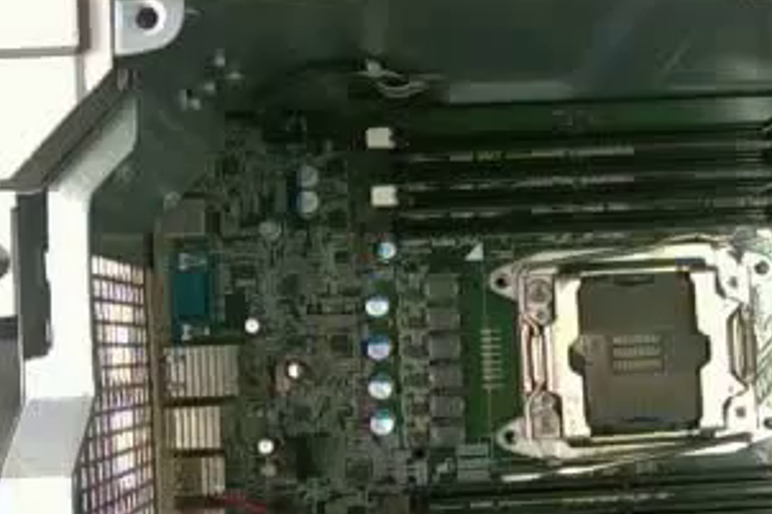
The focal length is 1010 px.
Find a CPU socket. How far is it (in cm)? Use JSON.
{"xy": [637, 338], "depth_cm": 36.1}
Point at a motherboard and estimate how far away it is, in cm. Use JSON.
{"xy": [535, 384], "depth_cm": 35.8}
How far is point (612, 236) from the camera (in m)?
0.362
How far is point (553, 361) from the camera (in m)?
0.357
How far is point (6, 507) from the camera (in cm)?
20.8
